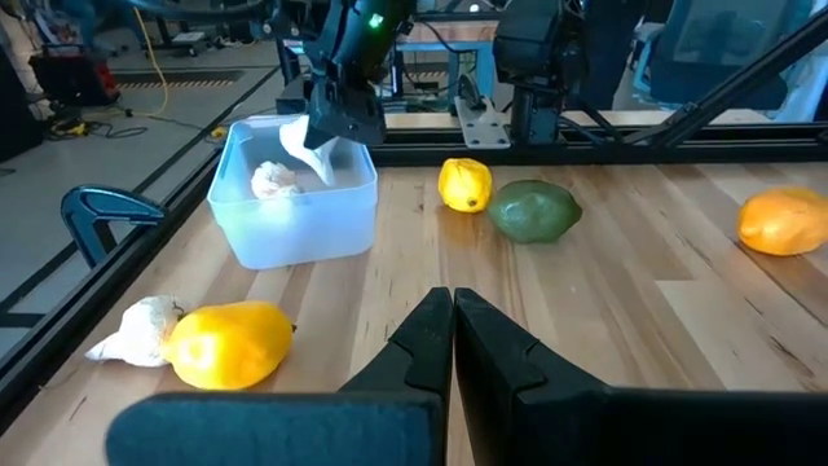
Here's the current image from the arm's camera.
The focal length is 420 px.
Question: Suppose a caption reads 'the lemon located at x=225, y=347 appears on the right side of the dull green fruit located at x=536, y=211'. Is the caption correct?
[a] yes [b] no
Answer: b

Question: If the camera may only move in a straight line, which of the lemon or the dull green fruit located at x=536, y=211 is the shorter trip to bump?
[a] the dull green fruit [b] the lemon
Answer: b

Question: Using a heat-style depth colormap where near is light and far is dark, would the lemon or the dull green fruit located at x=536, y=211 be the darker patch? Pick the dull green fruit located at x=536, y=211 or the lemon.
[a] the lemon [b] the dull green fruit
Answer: b

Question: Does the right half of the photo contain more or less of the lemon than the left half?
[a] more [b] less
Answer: b

